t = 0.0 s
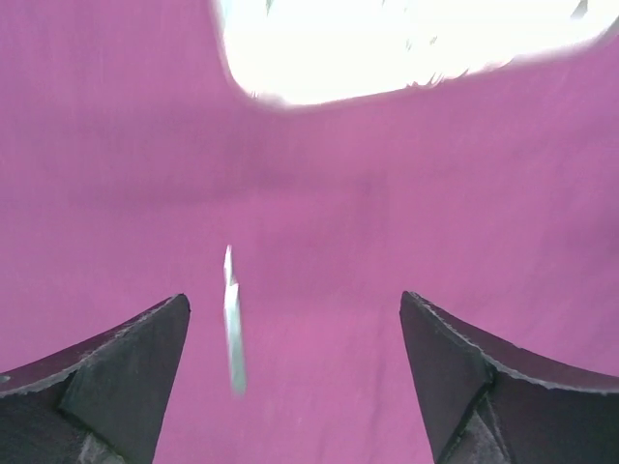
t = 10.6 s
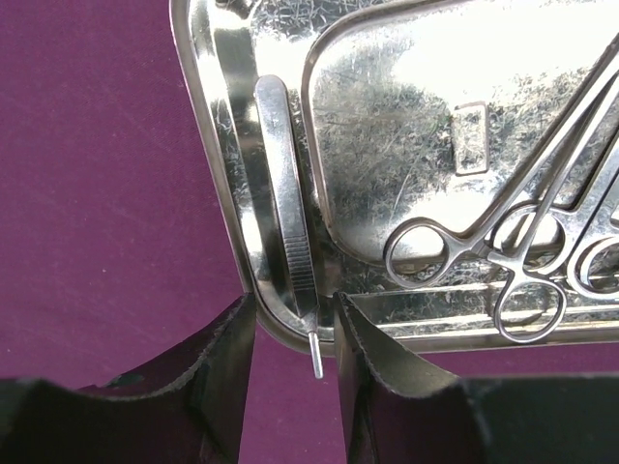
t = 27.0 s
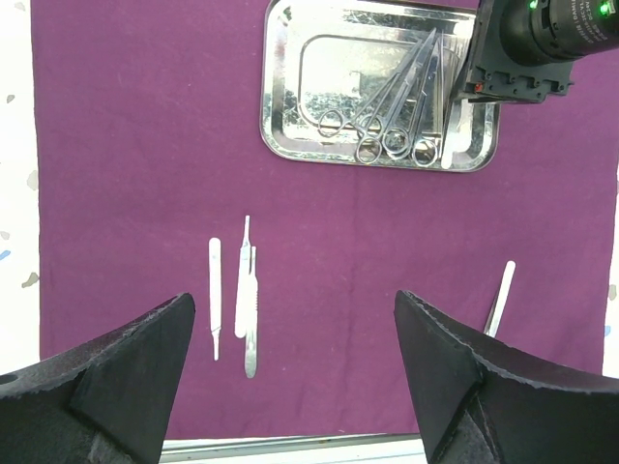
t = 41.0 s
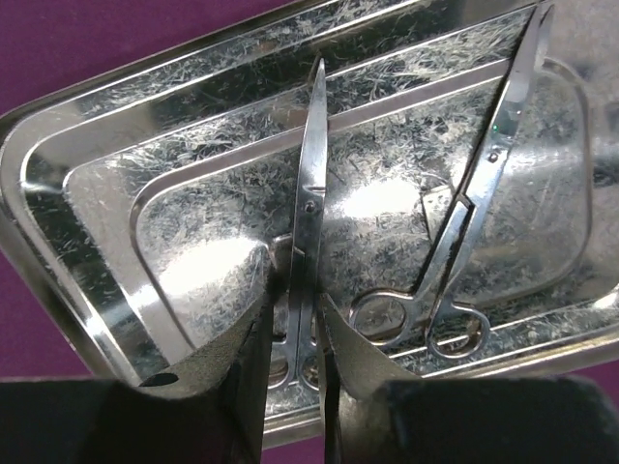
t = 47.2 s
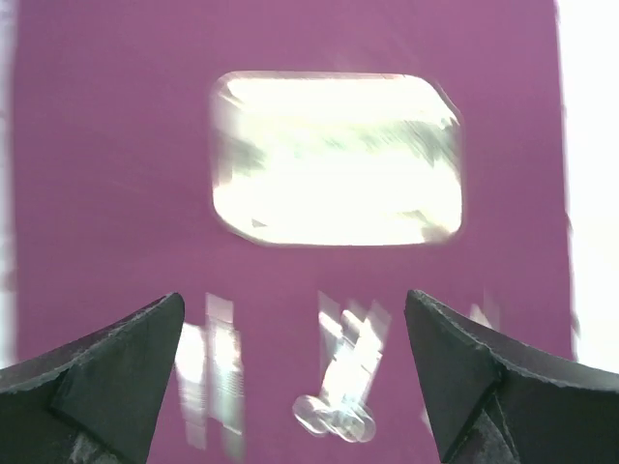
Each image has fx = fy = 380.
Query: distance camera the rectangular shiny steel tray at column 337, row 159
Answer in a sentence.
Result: The camera depth at the rectangular shiny steel tray at column 337, row 159 is 396 mm.
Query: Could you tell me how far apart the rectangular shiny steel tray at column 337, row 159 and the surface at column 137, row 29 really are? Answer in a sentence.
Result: A straight line from the rectangular shiny steel tray at column 337, row 159 to the surface at column 137, row 29 would be 235 mm long.
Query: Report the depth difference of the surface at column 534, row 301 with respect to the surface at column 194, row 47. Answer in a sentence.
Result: Subtracting the depth of the surface at column 194, row 47 from that of the surface at column 534, row 301 gives 57 mm.
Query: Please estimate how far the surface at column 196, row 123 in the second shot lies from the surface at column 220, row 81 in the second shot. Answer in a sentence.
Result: The segment joining the surface at column 196, row 123 in the second shot and the surface at column 220, row 81 in the second shot has a length of 20 mm.
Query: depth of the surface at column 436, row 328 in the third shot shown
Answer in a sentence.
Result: The image puts the surface at column 436, row 328 in the third shot shown at a depth of 102 mm.
